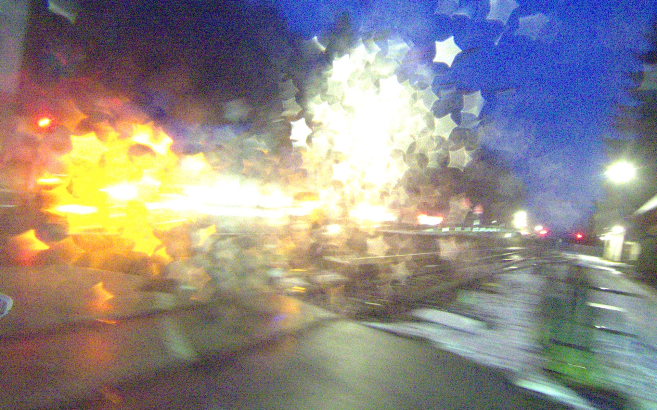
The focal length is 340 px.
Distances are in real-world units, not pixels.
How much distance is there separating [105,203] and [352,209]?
27.5 feet

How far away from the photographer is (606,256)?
144 inches

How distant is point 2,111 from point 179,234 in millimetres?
13494

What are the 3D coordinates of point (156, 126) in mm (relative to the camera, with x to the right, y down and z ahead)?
(-15299, -7409, 29797)

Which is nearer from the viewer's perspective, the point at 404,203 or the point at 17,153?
the point at 17,153

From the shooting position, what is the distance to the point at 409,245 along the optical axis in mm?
17621

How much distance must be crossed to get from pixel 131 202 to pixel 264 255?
9.22 ft

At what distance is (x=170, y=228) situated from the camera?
30.8 feet

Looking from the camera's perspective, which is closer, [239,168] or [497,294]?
[497,294]

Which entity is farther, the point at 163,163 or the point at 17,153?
the point at 163,163

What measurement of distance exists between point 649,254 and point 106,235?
30.9 metres

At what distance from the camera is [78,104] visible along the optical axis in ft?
81.0

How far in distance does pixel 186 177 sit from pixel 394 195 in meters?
37.9

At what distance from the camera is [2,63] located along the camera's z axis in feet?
48.6

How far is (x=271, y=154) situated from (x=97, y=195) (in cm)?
366

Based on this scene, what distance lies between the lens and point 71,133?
22959mm

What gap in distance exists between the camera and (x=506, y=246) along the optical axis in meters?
42.6

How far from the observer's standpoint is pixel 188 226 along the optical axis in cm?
978

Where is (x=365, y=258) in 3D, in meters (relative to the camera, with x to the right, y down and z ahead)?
(1.18, 1.42, 11.29)

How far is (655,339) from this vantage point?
6160 millimetres

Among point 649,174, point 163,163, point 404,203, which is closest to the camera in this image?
point 163,163

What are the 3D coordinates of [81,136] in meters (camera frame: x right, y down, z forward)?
(-17.30, -5.19, 23.47)

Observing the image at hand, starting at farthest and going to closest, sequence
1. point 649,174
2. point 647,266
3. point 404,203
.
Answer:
1. point 404,203
2. point 649,174
3. point 647,266
